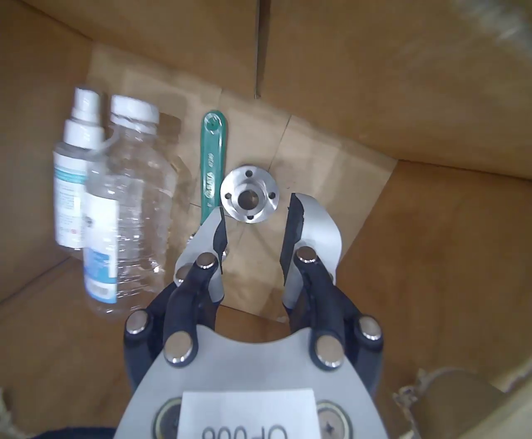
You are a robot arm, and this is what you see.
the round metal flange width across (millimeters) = 53
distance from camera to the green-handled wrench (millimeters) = 175
